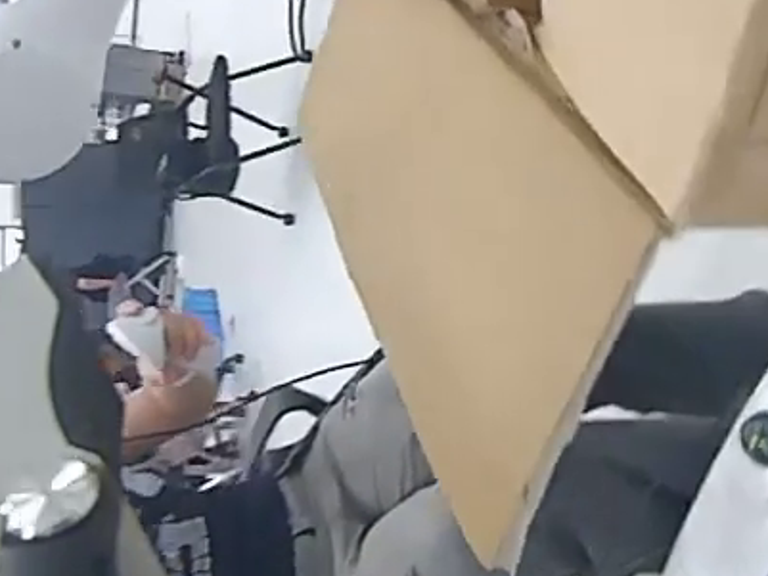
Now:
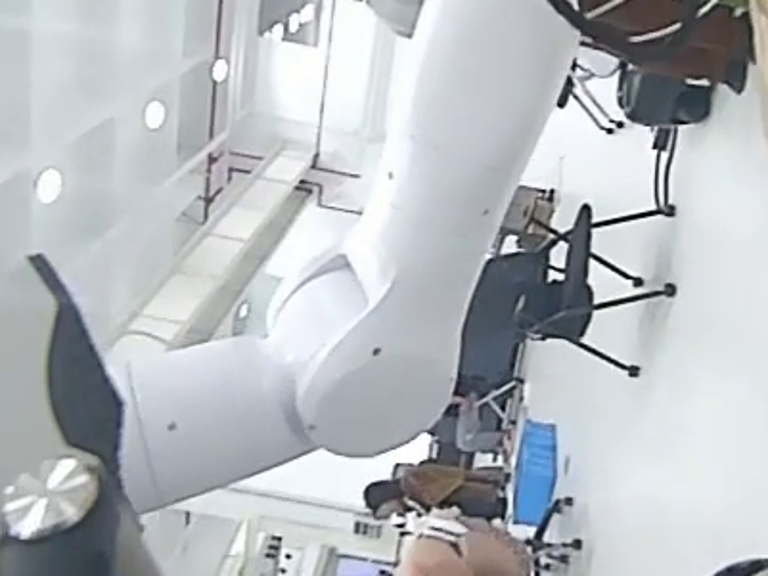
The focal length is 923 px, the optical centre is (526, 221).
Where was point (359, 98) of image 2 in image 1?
out of view
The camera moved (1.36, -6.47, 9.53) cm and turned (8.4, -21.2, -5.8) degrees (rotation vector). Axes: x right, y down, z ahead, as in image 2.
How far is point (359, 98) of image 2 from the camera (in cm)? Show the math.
In image 1: out of view, so can't triangulate
Depth by eye: about 685.7 cm
